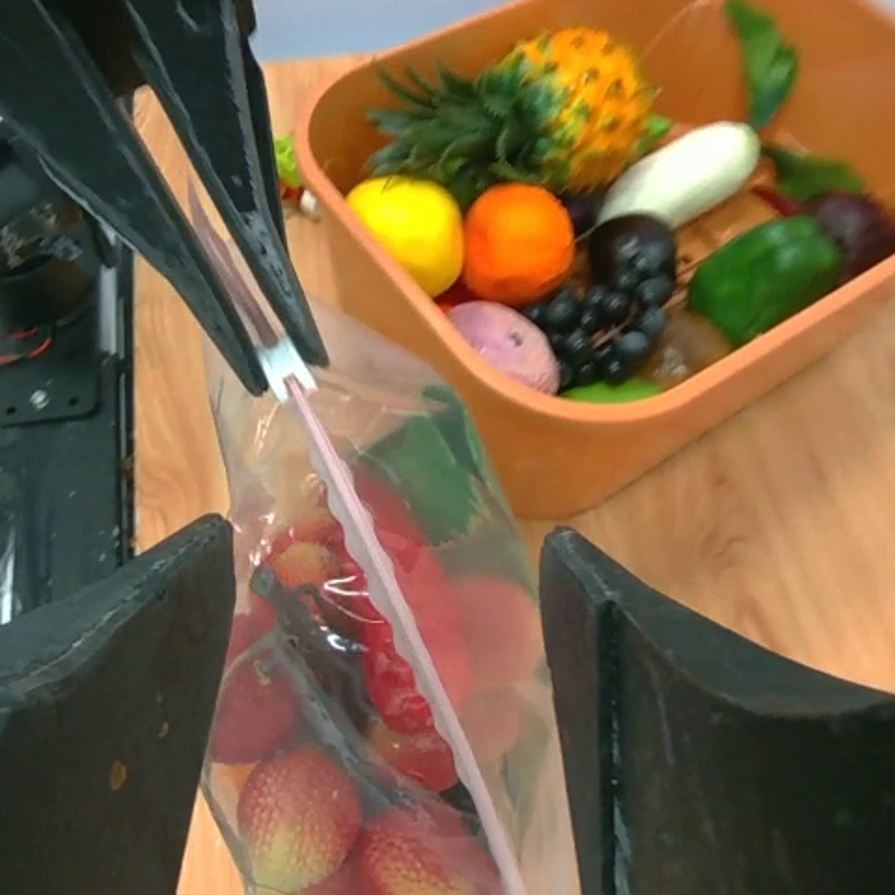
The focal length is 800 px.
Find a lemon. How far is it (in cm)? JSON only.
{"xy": [407, 228], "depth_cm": 44.3}
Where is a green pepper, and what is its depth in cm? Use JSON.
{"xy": [763, 276], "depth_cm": 48.8}
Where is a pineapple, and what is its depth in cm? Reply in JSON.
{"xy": [567, 84], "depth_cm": 45.5}
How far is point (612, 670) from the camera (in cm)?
9.7
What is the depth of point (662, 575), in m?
0.488
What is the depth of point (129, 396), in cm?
54.9
